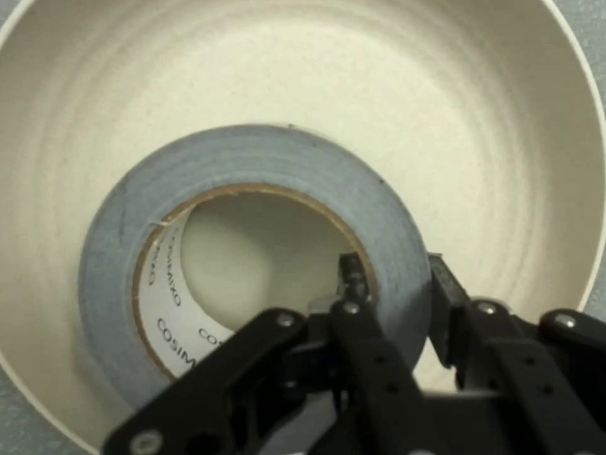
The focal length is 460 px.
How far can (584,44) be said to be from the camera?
204 mm

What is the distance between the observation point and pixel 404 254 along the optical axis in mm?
152

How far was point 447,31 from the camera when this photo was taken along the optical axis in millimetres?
185

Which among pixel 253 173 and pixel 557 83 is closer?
pixel 253 173

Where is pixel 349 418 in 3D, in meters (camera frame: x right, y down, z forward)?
(0.009, 0.037, 0.089)

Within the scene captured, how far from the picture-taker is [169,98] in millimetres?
185

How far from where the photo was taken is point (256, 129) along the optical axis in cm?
14.4

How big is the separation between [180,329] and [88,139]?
8.4 cm

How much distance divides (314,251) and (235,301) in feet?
0.141

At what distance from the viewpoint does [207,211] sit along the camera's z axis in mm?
200

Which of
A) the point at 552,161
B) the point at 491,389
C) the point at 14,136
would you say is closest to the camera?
the point at 491,389

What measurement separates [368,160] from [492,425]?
0.436ft

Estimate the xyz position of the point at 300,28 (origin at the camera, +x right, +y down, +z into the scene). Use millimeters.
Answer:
(-1, -78, 183)

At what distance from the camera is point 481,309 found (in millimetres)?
126

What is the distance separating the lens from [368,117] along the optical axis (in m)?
0.197

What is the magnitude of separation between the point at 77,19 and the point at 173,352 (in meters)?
0.120

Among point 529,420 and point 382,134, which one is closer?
point 529,420
